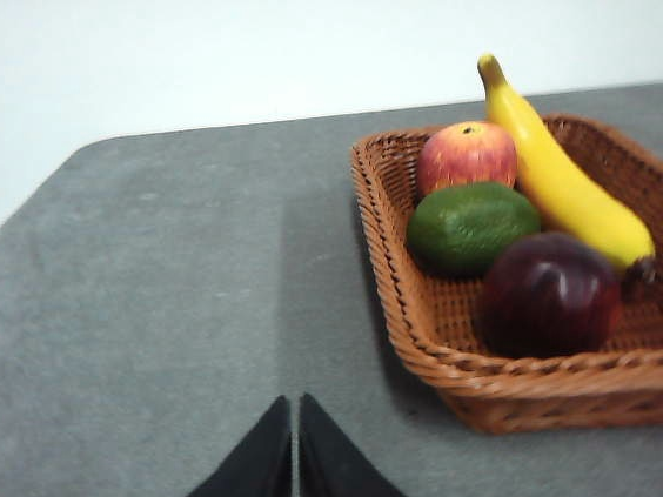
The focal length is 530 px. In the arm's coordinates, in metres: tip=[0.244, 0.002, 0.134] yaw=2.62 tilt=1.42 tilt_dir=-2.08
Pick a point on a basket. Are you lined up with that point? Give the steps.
Basket: pixel (522, 394)
Spot straight below the gripper: below the image
Offset right in the image ≈ 0.079 m
Offset up in the image ≈ 0.059 m
Image right, in the arm's axes = (cos(yaw), sin(yaw)) = (cos(2.62), sin(2.62)) = (-0.867, 0.498)
Image up, in the arm's axes = (-sin(yaw), cos(yaw)) = (-0.498, -0.867)
Move = offset right × image right + offset up × image up = 0.079 × (-0.867, 0.498) + 0.059 × (-0.498, -0.867) = (-0.098, -0.012) m
Goal = tip + move = (0.244, 0.002) + (-0.098, -0.012) = (0.146, -0.010) m
Distance to move = √((-0.098)² + (-0.012)²) = 0.099 m
Lined up (within 0.02 m)? 0.099 ≥ 0.02, so no
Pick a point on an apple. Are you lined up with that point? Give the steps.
Apple: pixel (466, 156)
Spot straight below the gripper: below the image
Offset right in the image ≈ 0.113 m
Offset up in the image ≈ 0.261 m
Image right, in the arm's axes = (cos(yaw), sin(yaw)) = (cos(2.62), sin(2.62)) = (-0.867, 0.498)
Image up, in the arm's axes = (-sin(yaw), cos(yaw)) = (-0.498, -0.867)
Move = offset right × image right + offset up × image up = 0.113 × (-0.867, 0.498) + 0.261 × (-0.498, -0.867) = (-0.228, -0.170) m
Goal = tip + move = (0.244, 0.002) + (-0.228, -0.170) = (0.016, -0.168) m
Distance to move = √((-0.228)² + (-0.170)²) = 0.284 m
Lined up (within 0.02 m)? 0.284 ≥ 0.02, so no
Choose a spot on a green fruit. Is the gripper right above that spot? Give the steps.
Green fruit: pixel (471, 227)
Spot straight below the gripper: below the image
Offset right in the image ≈ 0.100 m
Offset up in the image ≈ 0.197 m
Image right, in the arm's axes = (cos(yaw), sin(yaw)) = (cos(2.62), sin(2.62)) = (-0.867, 0.498)
Image up, in the arm's axes = (-sin(yaw), cos(yaw)) = (-0.498, -0.867)
Move = offset right × image right + offset up × image up = 0.100 × (-0.867, 0.498) + 0.197 × (-0.498, -0.867) = (-0.185, -0.121) m
Goal = tip + move = (0.244, 0.002) + (-0.185, -0.121) = (0.059, -0.119) m
Distance to move = √((-0.185)² + (-0.121)²) = 0.221 m
Lined up (within 0.02 m)? 0.221 ≥ 0.02, so no
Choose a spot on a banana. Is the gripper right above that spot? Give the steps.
Banana: pixel (563, 176)
Spot straight below the gripper: below the image
Offset right in the image ≈ 0.176 m
Offset up in the image ≈ 0.252 m
Image right, in the arm's axes = (cos(yaw), sin(yaw)) = (cos(2.62), sin(2.62)) = (-0.867, 0.498)
Image up, in the arm's axes = (-sin(yaw), cos(yaw)) = (-0.498, -0.867)
Move = offset right × image right + offset up × image up = 0.176 × (-0.867, 0.498) + 0.252 × (-0.498, -0.867) = (-0.278, -0.131) m
Goal = tip + move = (0.244, 0.002) + (-0.278, -0.131) = (-0.034, -0.129) m
Distance to move = √((-0.278)² + (-0.131)²) = 0.307 m
Lined up (within 0.02 m)? 0.307 ≥ 0.02, so no
